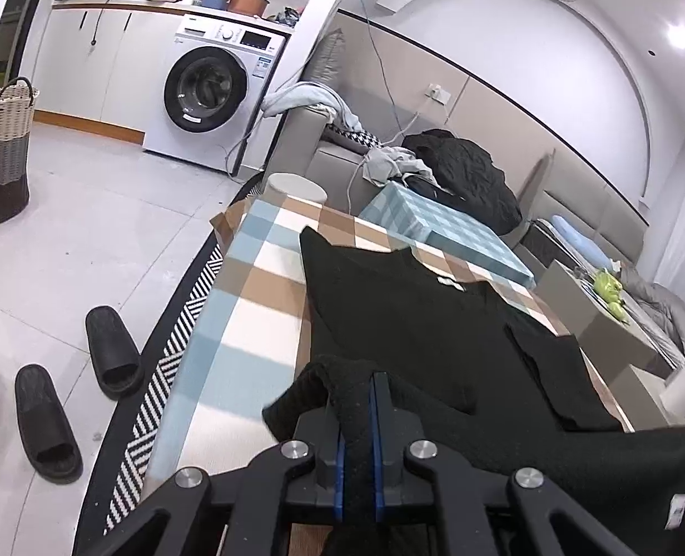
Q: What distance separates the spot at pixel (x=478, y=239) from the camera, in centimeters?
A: around 157.0 centimeters
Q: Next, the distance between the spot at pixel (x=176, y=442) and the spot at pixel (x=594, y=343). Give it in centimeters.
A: around 118.5 centimeters
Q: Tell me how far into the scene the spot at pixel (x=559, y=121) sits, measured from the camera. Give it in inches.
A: around 99.2 inches
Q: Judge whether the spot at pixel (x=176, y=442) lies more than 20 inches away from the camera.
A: no
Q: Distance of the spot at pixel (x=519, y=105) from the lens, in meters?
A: around 2.451 meters
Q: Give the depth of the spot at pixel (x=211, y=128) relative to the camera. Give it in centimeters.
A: around 173.7 centimeters
